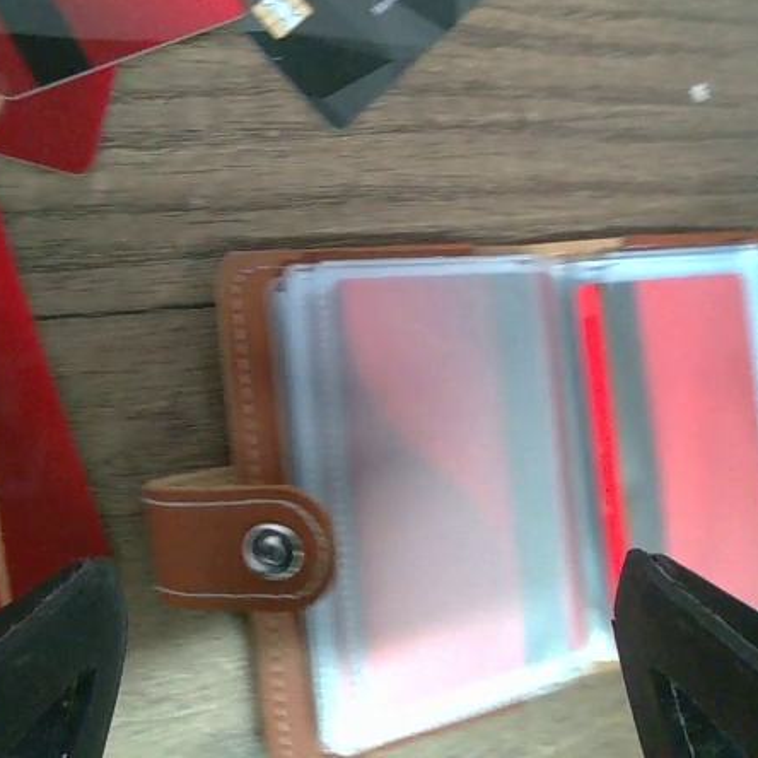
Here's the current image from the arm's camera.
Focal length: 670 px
With the black card at (x=347, y=11) as the reference, is the red VIP card at (x=46, y=11) to its left or right in the image?
Answer:
Left.
Quick check: is the card holder at (x=369, y=458) more than 6.4 centimetres away from the fingertips on the gripper, as the crow flies?
Answer:
Nope.
i'm wondering: would 10 centimetres forward take the fingertips past the red VIP card at (x=46, y=11)?
Answer:
Yep.
Looking at the frame, which way is the card holder at (x=369, y=458) from the black card at (x=347, y=11), up or down?
Answer:
Down.
With the red VIP card at (x=46, y=11) as the fixed target, is the card holder at (x=369, y=458) moved down or up in the image?
Answer:
Up.
